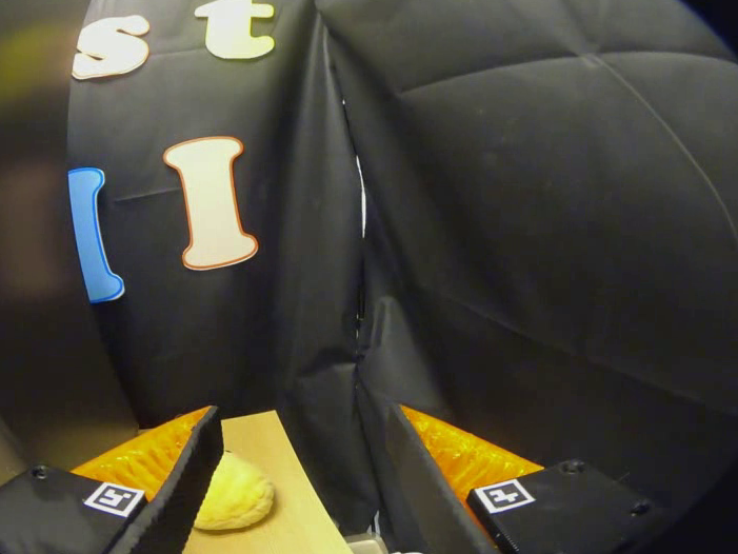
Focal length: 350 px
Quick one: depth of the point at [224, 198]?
0.628 m
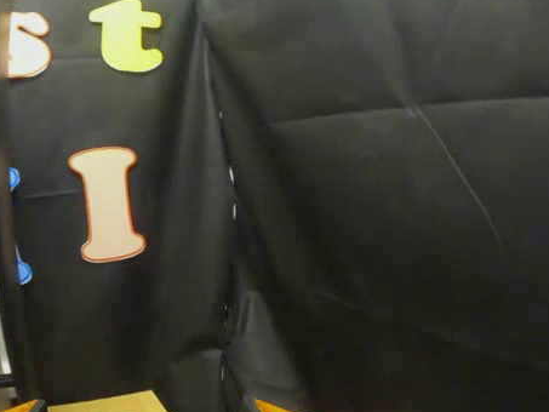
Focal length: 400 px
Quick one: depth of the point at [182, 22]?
1.040 m
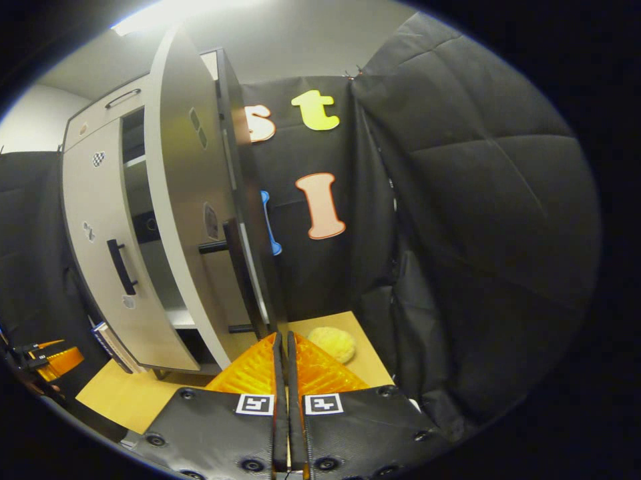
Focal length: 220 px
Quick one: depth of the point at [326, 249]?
0.942 m
